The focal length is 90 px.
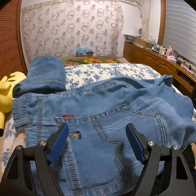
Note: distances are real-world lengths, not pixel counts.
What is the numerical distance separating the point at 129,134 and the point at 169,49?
1.838 m

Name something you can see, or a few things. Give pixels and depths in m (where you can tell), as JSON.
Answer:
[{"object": "blue-flowered quilt", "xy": [108, 70], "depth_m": 0.381}, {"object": "wooden counter", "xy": [159, 63], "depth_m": 1.184}, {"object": "yellow plush toy", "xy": [5, 93]}]

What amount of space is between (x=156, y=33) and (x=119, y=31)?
85.8 centimetres

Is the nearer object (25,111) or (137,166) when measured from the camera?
(137,166)

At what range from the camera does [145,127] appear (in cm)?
13.5

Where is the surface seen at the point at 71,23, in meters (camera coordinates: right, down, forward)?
(-0.533, -1.530, 1.403)

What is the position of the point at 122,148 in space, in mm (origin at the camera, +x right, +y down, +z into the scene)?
(37, 75, 120)

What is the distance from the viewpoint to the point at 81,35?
1633 mm

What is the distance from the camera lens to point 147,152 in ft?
0.204

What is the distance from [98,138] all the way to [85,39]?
208.4 cm

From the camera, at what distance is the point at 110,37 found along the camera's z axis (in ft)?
5.878

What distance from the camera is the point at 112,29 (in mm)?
1661

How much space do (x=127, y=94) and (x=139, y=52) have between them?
5.976 ft

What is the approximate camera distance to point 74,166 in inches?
3.71

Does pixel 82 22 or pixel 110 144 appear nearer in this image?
pixel 110 144

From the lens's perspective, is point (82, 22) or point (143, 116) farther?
point (82, 22)

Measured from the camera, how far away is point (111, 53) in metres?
2.033

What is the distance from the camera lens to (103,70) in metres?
0.380
